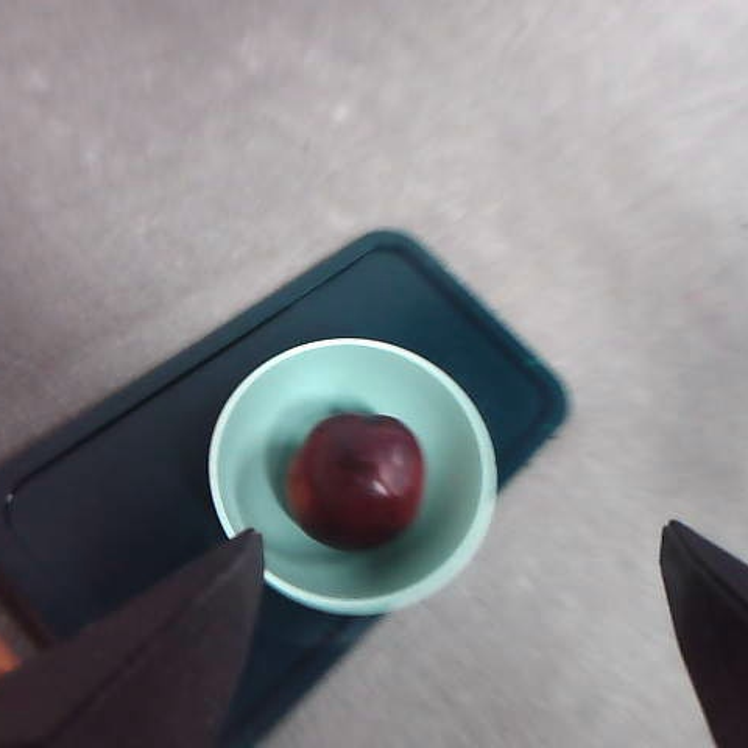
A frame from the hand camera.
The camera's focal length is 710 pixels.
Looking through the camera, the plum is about twelve inches away.
